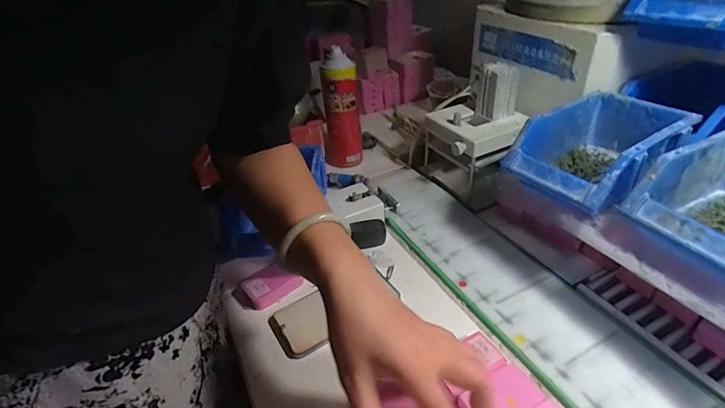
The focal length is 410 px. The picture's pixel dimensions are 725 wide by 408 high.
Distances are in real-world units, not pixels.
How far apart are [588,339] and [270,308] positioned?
1.207 ft

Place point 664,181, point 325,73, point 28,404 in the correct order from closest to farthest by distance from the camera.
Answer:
point 28,404 < point 664,181 < point 325,73

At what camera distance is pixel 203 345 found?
41.5cm

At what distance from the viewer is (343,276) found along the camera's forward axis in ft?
1.028

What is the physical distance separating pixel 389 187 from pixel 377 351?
456mm

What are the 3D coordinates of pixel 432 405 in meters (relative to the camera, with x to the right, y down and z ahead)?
(0.048, 0.139, 0.281)

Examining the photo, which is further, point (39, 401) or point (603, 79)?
point (603, 79)

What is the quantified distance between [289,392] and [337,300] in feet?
0.600

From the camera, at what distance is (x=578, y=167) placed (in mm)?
505

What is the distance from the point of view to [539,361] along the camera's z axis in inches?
16.47

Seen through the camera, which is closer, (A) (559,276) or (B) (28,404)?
(B) (28,404)

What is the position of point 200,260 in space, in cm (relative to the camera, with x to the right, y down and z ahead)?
(-14.8, 5.2, 37.3)

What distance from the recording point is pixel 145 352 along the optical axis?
1.128 feet

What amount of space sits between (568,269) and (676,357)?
143 mm

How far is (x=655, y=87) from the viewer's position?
609 mm

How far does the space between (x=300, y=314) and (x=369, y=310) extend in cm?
22.0

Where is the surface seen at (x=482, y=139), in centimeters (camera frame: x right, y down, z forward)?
(17.6, -9.5, 59.9)

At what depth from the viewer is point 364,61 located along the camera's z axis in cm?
92.8

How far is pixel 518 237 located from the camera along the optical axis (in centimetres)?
58.3

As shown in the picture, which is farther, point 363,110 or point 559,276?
point 363,110

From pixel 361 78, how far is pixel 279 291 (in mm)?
594

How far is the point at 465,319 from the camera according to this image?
0.481 metres

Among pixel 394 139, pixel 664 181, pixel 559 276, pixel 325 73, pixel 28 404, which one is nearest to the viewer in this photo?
pixel 28 404
